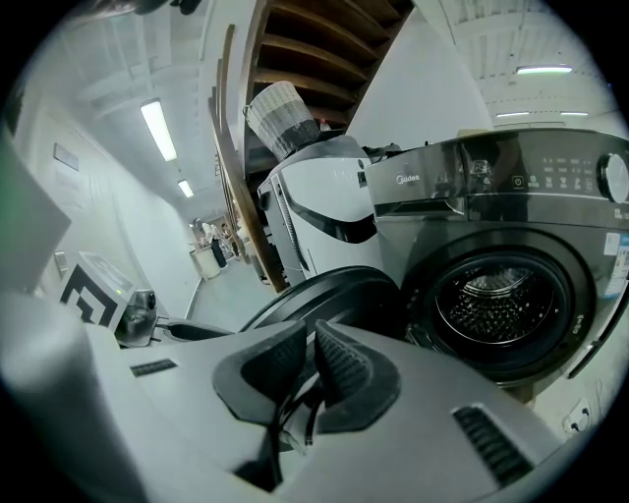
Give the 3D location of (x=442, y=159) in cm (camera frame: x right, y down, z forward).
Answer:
(21.0, -14.8, 17.6)

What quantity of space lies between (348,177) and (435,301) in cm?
56.0

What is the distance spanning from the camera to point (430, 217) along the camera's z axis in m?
0.237

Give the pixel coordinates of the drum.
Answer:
(501,300)

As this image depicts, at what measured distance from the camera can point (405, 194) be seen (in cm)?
26.0

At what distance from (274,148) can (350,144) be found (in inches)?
17.98

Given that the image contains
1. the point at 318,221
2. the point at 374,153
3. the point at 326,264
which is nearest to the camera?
the point at 318,221

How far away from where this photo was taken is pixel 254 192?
5.173 ft

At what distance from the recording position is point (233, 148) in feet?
3.993

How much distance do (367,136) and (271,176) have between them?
136.9cm

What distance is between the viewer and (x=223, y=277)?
3069 mm

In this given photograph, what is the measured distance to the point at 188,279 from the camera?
8.267 ft

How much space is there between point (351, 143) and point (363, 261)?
1.937 feet

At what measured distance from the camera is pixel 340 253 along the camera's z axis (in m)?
0.666

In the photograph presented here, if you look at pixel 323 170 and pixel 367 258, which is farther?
pixel 367 258

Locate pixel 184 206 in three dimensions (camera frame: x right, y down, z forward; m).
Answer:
(-4.438, -1.449, 3.973)

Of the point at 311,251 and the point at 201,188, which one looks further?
the point at 201,188

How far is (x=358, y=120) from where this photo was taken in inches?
53.09
